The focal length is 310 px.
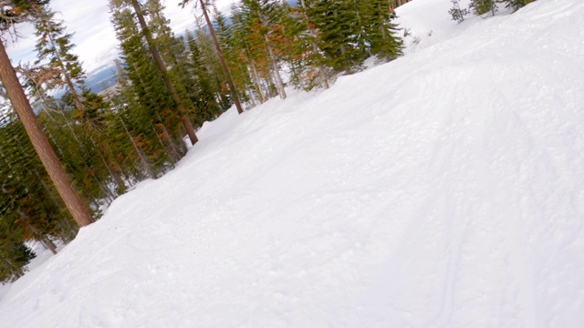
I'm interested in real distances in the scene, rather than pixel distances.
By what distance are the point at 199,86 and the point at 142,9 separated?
2746 cm

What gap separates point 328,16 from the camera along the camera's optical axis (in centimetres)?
1966

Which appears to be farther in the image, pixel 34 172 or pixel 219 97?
pixel 219 97

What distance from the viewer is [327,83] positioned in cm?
2158

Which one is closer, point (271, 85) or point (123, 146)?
point (123, 146)

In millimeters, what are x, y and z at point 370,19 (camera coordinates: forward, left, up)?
(21922, -5469, 10138)

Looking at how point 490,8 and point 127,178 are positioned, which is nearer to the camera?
point 490,8

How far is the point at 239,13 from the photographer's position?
29.8 m

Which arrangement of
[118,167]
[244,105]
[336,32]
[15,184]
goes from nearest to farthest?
1. [336,32]
2. [15,184]
3. [118,167]
4. [244,105]

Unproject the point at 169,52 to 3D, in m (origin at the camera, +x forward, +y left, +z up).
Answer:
(38.00, 14.91, 13.58)

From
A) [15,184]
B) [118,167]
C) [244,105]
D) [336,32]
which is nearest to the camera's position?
[336,32]

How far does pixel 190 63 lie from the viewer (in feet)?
147

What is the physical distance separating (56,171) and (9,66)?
10.9ft

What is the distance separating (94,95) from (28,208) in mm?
10670

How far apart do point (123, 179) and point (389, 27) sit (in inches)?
1545

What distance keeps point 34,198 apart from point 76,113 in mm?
10146

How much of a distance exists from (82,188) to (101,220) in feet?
78.3

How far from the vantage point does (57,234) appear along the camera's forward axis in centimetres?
2961

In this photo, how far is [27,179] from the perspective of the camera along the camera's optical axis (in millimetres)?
25703

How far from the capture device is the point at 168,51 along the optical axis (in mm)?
37125

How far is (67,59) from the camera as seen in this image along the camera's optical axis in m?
22.3

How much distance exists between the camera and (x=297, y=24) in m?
19.9

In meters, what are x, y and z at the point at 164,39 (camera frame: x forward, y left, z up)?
(22.73, 9.25, 9.05)
